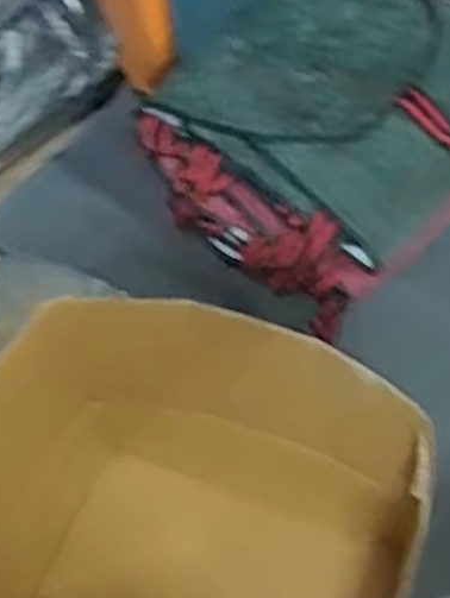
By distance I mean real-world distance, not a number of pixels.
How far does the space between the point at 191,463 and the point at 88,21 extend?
2.549 ft

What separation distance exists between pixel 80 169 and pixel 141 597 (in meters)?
0.841

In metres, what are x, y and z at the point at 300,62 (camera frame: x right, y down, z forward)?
(0.119, -0.352, 1.453)

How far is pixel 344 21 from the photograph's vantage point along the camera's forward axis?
1.499m

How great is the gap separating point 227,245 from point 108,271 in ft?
1.294

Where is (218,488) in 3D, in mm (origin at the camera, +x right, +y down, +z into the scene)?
(-11, 276, 1287)

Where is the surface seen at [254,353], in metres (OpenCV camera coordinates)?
(0.036, 0.070, 1.122)

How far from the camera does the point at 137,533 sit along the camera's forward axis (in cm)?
127.3

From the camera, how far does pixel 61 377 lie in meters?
1.258

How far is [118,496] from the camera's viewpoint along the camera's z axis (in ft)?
4.198

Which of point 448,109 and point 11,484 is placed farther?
point 448,109

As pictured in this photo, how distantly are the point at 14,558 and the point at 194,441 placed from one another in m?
0.301

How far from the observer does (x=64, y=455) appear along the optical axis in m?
1.275

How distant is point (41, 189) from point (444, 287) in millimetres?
760

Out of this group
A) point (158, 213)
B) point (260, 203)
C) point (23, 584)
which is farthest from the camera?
point (158, 213)

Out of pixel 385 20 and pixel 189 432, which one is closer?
pixel 189 432

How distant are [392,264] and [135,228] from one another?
0.574 meters

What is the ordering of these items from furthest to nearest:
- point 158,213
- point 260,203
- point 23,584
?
point 158,213 > point 260,203 > point 23,584

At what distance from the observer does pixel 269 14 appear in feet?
4.889

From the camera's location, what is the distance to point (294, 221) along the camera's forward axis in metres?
1.363

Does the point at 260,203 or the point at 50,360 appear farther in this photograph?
the point at 260,203

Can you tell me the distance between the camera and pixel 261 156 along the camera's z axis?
1.386m

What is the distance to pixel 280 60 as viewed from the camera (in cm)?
145.3
